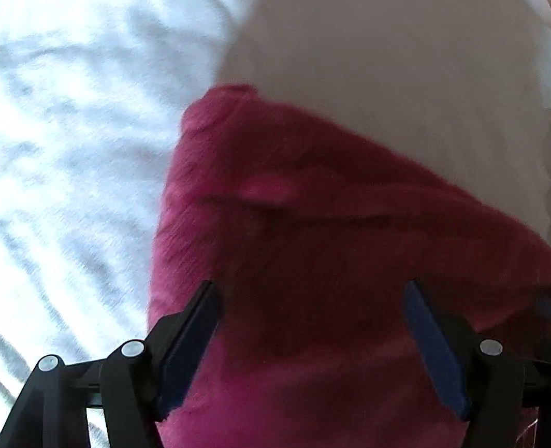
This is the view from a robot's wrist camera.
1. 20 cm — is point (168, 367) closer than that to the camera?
yes
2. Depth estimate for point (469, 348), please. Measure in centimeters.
approx. 7 cm
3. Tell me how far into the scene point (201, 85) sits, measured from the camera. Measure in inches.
approx. 9 in
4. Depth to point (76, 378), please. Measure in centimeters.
approx. 7 cm
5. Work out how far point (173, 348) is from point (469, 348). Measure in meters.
approx. 0.08 m
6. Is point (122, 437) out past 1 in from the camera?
yes
